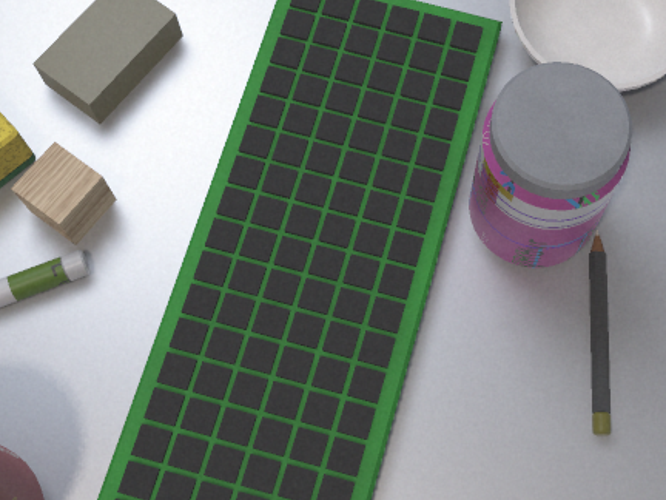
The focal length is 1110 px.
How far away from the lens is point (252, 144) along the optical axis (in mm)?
615

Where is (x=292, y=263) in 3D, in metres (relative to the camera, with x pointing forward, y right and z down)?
(0.591, -0.021, 0.007)

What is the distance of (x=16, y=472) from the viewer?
53.6 centimetres

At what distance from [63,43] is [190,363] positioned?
19.6 centimetres

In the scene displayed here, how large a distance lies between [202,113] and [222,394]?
0.549 ft

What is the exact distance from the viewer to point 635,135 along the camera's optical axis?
2.053 feet

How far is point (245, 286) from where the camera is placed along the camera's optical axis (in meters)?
0.588

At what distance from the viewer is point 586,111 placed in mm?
508

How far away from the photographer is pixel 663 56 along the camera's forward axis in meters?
0.626

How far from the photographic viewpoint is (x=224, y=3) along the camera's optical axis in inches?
26.13

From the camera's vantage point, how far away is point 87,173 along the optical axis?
595 mm

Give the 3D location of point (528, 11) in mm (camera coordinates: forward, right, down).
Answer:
(640, 113, -139)

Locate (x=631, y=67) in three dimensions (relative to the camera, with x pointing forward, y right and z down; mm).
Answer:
(633, 172, -106)

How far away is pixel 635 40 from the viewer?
0.641m
